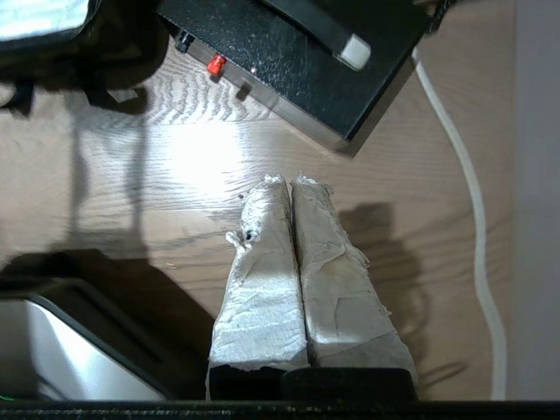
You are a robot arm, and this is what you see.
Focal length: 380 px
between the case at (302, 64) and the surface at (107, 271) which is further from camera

The surface at (107, 271)

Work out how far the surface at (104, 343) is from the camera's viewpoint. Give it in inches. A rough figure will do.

13 in

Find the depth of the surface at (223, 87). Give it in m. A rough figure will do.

0.57 m

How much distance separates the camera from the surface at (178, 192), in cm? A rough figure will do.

59 cm

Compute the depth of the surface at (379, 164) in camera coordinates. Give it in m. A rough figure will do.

0.59 m

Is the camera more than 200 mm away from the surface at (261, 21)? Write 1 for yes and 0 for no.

1

